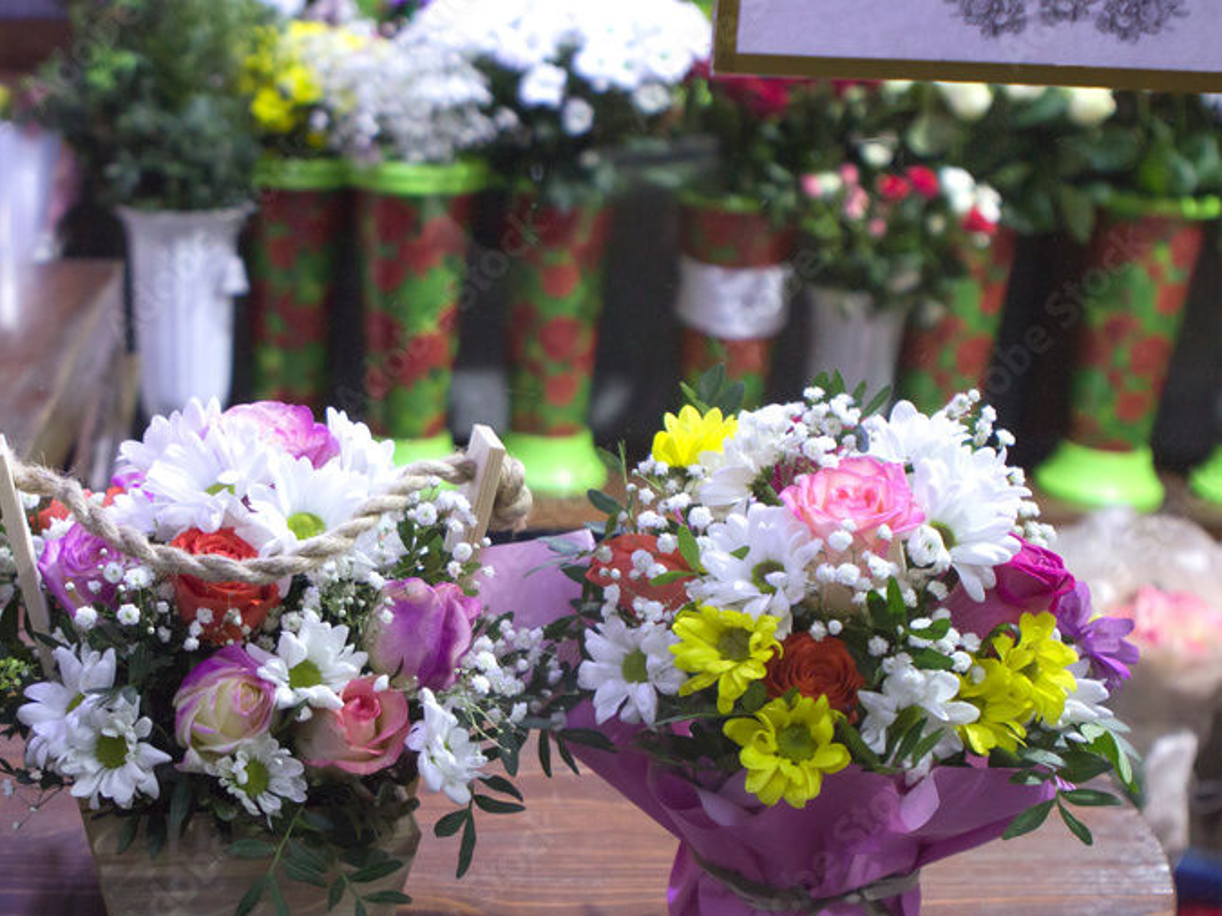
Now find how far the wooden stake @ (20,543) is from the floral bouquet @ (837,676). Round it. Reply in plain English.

Estimated: 0.4 meters.

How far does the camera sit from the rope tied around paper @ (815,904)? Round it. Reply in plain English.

1.1 meters.

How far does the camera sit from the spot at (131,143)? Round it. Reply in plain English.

About 2.4 meters from the camera.

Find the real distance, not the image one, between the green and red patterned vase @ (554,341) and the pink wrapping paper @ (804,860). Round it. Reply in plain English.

1.4 meters or so.

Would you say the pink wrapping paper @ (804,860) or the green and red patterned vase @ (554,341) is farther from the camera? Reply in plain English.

The green and red patterned vase is further away.

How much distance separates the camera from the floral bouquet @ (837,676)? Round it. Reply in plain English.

1.0 meters.

